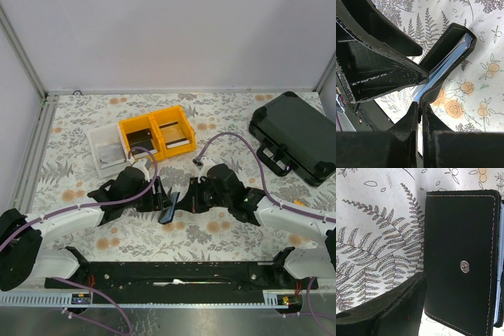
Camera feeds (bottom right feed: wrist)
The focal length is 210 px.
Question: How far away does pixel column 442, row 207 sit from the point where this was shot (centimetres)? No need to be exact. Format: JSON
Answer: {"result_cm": 15}

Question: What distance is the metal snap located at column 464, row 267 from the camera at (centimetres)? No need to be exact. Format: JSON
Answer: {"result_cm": 14}

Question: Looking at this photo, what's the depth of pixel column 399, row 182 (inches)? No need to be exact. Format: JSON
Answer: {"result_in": 7}

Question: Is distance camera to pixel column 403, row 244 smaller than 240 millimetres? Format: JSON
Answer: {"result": true}

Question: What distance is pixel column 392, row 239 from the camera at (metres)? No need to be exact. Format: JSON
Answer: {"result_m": 0.18}

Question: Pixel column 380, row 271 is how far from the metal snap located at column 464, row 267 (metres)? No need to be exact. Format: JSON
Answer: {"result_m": 0.07}

